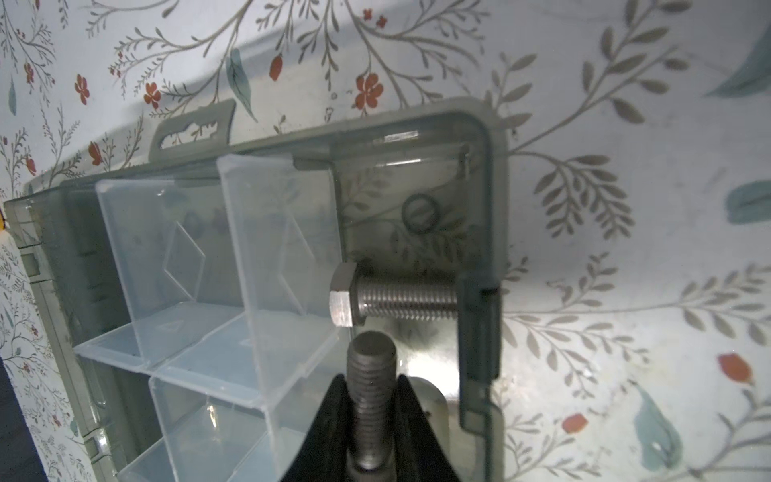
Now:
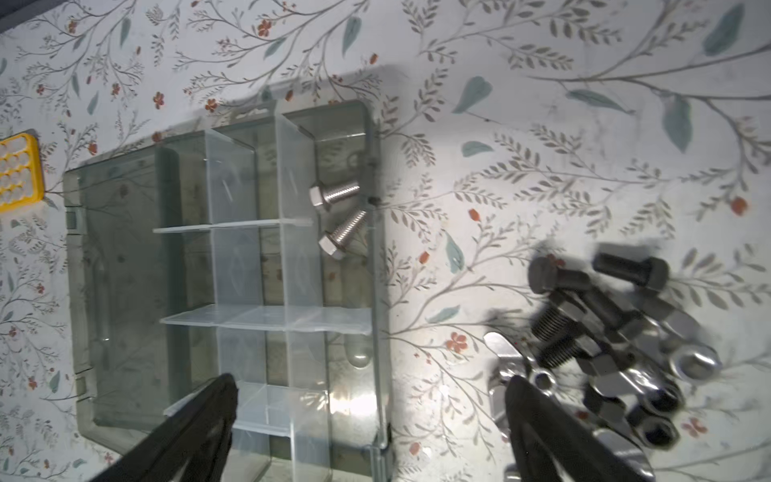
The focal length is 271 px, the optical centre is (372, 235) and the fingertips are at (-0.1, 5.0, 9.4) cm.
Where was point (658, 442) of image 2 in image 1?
out of view
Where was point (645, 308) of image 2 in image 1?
out of view
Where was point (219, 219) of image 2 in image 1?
[157, 355]
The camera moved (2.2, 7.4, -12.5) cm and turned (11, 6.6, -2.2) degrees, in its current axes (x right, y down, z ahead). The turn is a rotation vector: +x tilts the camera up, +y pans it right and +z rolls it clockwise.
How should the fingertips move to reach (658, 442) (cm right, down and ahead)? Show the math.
Match in image 1: out of view, so can't triangulate
Estimated depth ≈ 17.3 cm
Right of the camera ≈ 18.4 cm
Down from the camera ≈ 12.4 cm
From the fingertips = (right, down, depth) - fingertips = (18.4, 12.4, 17.3) - (-0.1, 5.0, 9.4) = (18.5, 7.4, 7.9) cm
Between the fingers? no
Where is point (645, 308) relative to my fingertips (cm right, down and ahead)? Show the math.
Match in image 1: out of view, so can't triangulate
Estimated depth ≈ 17.2 cm
Right of the camera ≈ 17.5 cm
Down from the camera ≈ 4.4 cm
From the fingertips = (right, down, depth) - fingertips = (17.5, 4.4, 17.2) - (-0.1, 5.0, 9.4) = (17.6, -0.6, 7.8) cm
Between the fingers? no
